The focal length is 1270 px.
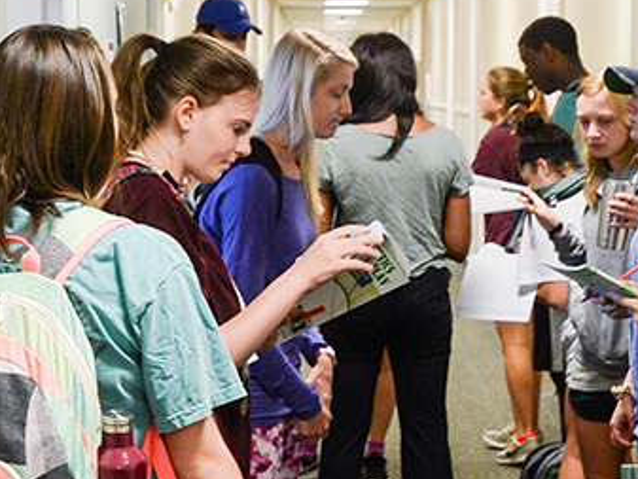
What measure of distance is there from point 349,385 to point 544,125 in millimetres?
1017

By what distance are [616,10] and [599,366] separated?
11.8 ft

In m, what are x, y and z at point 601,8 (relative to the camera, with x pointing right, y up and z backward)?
(1.46, 1.20, -6.55)

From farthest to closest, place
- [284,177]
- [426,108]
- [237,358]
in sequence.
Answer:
[426,108] > [284,177] > [237,358]

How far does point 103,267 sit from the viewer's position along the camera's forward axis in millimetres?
1407

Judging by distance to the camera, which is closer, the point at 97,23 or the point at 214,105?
the point at 214,105

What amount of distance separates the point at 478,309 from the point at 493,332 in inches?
192

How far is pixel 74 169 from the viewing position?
4.83 ft

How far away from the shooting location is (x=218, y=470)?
4.85 feet

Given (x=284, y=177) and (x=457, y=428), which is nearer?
(x=284, y=177)

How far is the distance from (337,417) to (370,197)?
1.93 feet

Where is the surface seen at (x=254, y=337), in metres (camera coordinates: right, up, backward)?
(-0.09, -0.14, -1.82)

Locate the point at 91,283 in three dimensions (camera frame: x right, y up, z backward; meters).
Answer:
(-0.25, -0.05, -1.40)

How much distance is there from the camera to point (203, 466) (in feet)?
4.81

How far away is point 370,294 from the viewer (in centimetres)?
213

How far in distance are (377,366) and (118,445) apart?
2.06 meters

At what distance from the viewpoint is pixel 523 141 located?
3.74 m

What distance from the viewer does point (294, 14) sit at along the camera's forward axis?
2420cm

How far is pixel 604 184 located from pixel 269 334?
4.96ft

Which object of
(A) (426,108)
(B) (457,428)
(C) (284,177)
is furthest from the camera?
(A) (426,108)

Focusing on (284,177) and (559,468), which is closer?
(284,177)

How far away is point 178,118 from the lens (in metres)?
2.00

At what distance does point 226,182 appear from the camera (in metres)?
2.70
